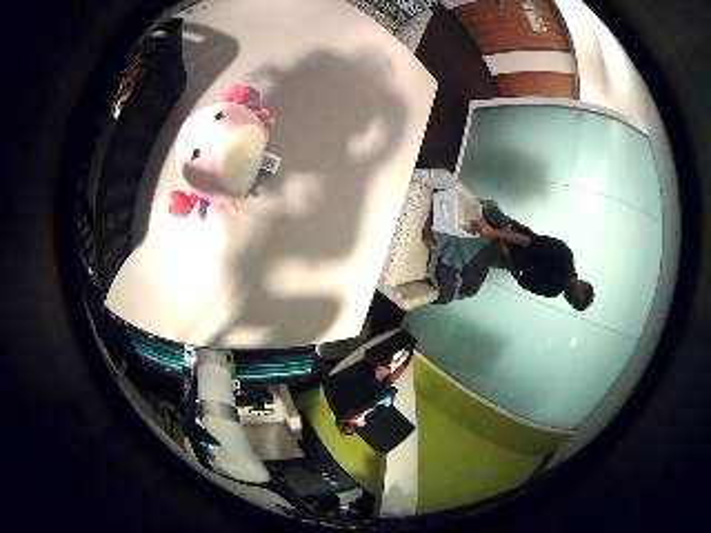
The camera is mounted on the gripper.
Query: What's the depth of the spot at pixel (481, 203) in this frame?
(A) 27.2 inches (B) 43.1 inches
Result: (B)
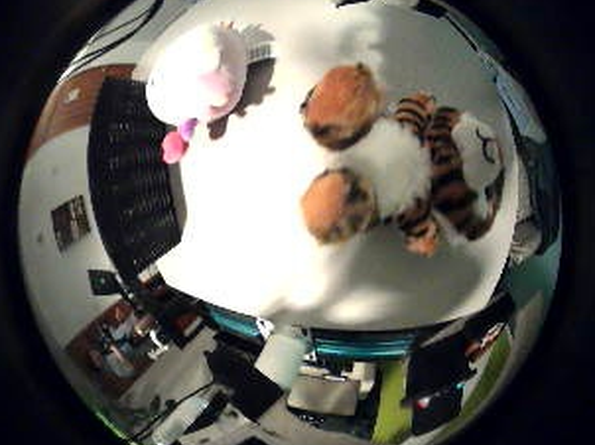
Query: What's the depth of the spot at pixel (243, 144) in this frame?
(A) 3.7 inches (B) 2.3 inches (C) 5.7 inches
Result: (C)
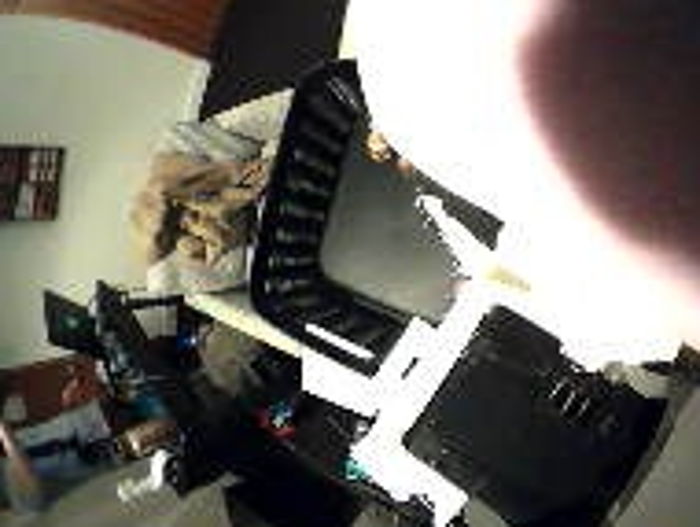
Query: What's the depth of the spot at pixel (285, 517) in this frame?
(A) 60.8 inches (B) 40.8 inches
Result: (B)
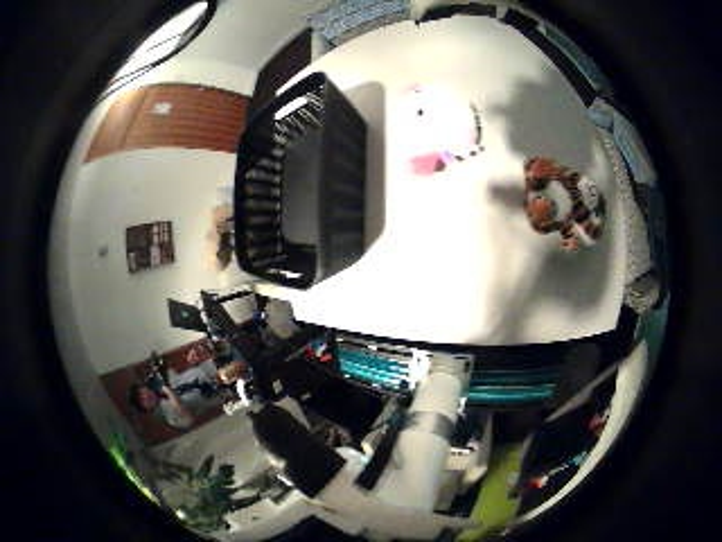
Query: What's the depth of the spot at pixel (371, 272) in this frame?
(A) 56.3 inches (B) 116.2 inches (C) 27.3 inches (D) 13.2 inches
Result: (D)
